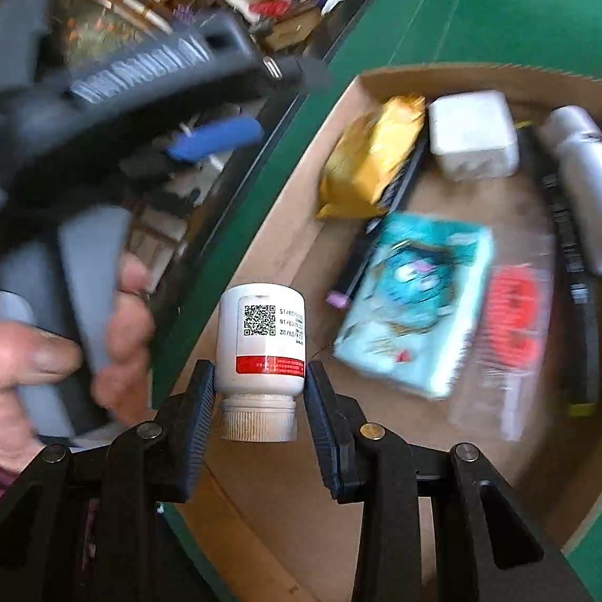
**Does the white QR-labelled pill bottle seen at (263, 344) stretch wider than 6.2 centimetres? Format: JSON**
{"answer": false}

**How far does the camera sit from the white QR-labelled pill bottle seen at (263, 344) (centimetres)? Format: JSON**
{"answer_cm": 10.7}

